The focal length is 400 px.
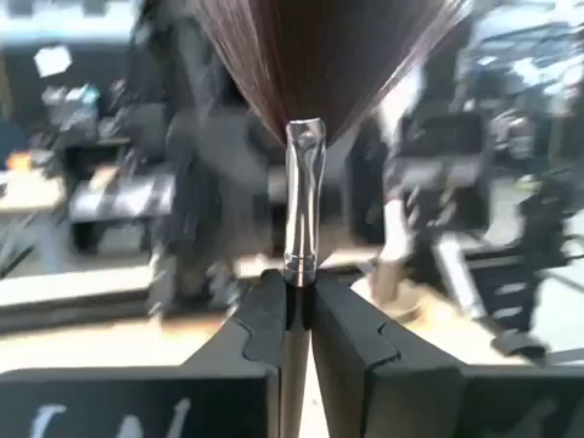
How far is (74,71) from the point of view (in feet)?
10.795

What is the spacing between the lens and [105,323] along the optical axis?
529mm

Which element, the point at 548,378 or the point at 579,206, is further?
the point at 579,206

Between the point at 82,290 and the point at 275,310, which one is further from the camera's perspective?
the point at 82,290

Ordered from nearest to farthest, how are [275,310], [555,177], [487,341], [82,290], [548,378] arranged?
[548,378] → [275,310] → [487,341] → [82,290] → [555,177]

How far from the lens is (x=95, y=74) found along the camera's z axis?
10.888 ft

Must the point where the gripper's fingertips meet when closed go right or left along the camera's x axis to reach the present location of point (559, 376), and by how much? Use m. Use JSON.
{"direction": "right", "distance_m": 0.022}

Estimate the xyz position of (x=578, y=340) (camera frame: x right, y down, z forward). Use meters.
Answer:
(1.361, 0.578, 1.959)

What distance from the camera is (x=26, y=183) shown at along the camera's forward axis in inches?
70.56

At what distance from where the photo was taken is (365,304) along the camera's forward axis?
3.26 inches

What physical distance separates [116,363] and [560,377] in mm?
500

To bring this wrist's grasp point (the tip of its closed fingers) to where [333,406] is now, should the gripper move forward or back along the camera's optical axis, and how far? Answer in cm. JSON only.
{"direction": "back", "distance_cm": 3.0}

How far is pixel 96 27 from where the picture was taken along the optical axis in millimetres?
3289

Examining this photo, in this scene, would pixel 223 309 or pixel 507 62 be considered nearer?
pixel 223 309

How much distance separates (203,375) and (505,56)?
4.496m

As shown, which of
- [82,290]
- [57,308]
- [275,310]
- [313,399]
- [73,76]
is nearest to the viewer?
[275,310]

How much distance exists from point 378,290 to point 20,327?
1.614 ft

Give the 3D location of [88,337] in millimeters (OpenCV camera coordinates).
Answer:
(-269, 157, 498)

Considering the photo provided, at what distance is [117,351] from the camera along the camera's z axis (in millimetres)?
471

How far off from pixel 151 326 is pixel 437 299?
0.414m

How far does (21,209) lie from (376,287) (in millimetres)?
1506

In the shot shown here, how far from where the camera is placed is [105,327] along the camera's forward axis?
52.0 centimetres

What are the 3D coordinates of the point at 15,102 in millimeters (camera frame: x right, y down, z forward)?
(-2412, -1014, 3248)

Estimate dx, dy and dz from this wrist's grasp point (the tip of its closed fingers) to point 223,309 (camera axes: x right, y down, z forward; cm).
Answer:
(-10.1, 10.9, 44.6)

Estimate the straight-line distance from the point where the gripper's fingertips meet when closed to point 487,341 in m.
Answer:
0.471

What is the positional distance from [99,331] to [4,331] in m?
0.128

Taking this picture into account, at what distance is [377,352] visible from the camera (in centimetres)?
6.4
